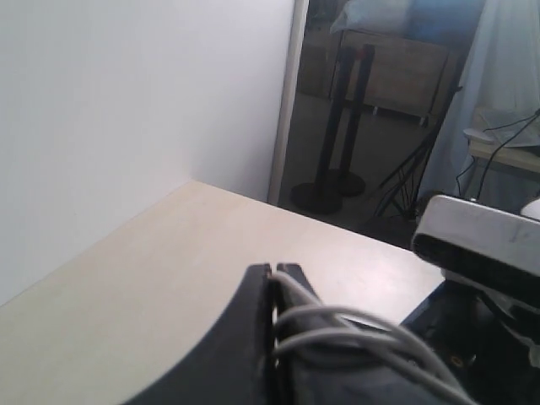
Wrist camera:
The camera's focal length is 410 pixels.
The spot at <334, 130> has a depth from the camera of 8 ft.
The spot at <532, 163> has a depth from the camera of 5 ft.
The spot at <483, 76> has a depth from the camera of 6 ft.
The spot at <343, 187> has a depth from the camera of 9 ft.
The spot at <335, 50> has a depth from the camera of 12 ft.
The spot at <206, 120> has a depth from the camera of 3 ft.
